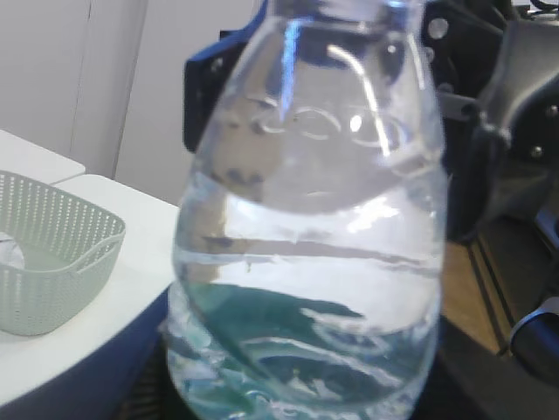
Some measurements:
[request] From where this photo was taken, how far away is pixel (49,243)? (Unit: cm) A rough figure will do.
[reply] Approximately 55 centimeters.
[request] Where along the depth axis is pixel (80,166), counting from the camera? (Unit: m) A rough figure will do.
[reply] Approximately 0.80 meters.
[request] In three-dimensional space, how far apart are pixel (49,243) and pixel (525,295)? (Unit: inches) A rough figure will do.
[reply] Approximately 113 inches.
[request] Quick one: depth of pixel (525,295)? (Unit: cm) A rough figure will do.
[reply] Approximately 271 centimeters.
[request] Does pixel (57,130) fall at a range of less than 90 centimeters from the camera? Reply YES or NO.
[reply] NO.
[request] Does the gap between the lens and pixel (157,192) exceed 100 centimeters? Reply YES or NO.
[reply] YES.
